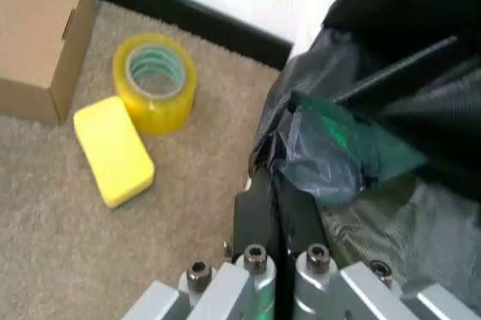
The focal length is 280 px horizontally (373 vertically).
how wide would u say the tape roll is
=> 11.7 centimeters wide.
Could you tell me how far apart the yellow sponge at (121, 165) and the tape roll at (157, 105) really are?
=> About 8.4 centimeters, straight-line.
